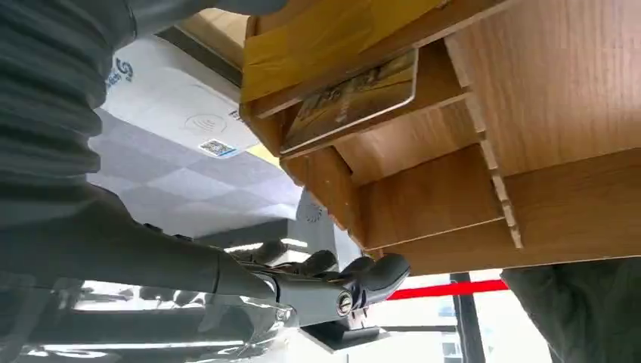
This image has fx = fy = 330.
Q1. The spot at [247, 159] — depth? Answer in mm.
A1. 2018 millimeters

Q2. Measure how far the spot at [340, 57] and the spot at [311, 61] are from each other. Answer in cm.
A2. 1.6 centimeters

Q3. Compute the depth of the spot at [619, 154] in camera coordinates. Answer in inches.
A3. 7.7 inches

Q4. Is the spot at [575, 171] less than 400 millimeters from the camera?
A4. yep

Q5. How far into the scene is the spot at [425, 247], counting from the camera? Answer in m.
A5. 0.243 meters

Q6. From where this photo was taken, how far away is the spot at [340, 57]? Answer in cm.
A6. 14.0 centimeters

